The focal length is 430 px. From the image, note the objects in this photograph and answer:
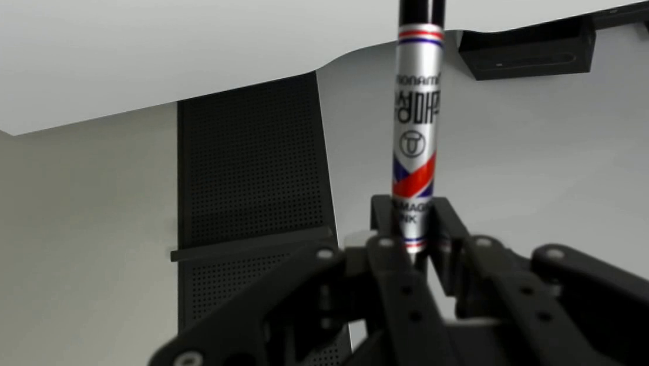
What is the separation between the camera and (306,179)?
0.874 metres

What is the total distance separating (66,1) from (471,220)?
0.702 metres

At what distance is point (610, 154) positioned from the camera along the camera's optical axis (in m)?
0.785

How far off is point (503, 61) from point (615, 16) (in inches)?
7.75

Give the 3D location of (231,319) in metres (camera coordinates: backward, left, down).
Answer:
(-0.096, 0.020, 0.030)

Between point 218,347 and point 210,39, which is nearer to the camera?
point 218,347

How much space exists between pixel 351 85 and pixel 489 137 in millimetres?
304

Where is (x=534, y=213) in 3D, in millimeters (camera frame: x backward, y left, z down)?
(-788, -388, 57)

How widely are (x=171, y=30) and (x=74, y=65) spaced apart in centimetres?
14.1

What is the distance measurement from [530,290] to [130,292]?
0.935m

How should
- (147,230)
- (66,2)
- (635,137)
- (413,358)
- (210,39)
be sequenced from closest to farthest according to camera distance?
(413,358), (66,2), (210,39), (635,137), (147,230)

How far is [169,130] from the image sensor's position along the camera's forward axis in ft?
3.216

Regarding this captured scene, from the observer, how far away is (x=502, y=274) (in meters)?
0.104

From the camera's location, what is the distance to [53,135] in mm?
1031

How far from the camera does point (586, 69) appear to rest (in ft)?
2.377

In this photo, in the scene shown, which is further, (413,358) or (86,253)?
(86,253)

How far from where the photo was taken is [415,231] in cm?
15.6

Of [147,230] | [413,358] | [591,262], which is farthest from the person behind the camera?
[147,230]

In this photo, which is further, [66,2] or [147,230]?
[147,230]

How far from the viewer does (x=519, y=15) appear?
1.771ft

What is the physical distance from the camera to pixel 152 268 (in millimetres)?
900

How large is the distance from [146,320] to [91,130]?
460mm

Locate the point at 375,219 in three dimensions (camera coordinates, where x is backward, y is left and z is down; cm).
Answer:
(-15.4, -1.8, 1.3)
